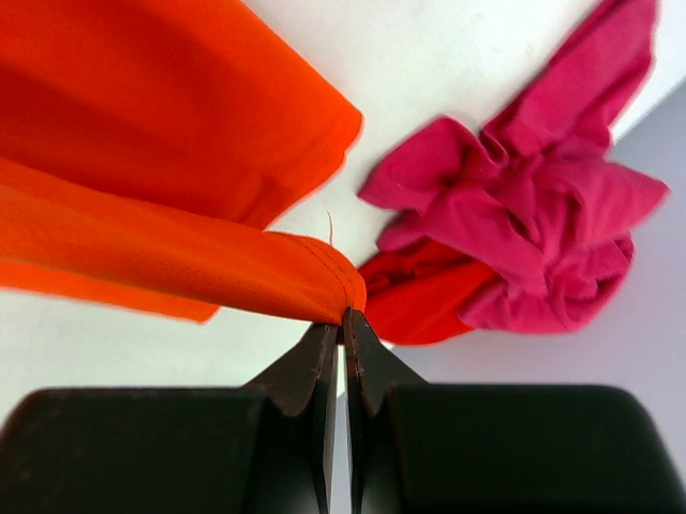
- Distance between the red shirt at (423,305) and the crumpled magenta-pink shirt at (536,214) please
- 0.106 m.
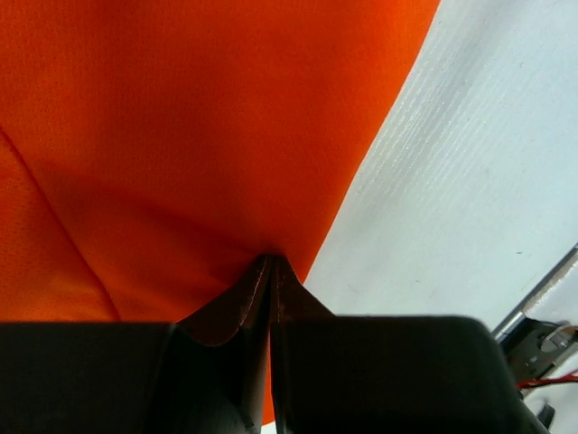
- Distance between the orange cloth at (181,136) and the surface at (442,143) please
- 0.103 m.
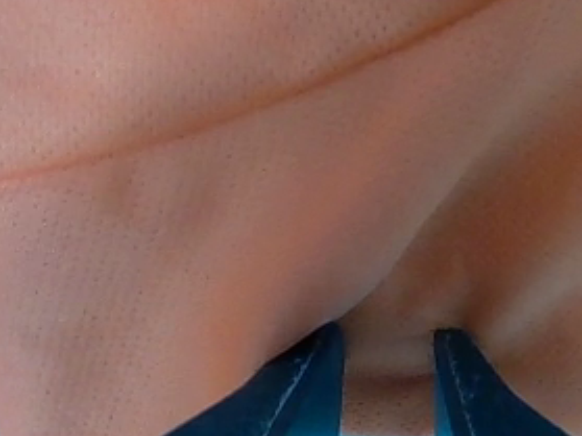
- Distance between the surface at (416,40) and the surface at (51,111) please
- 0.060 m.
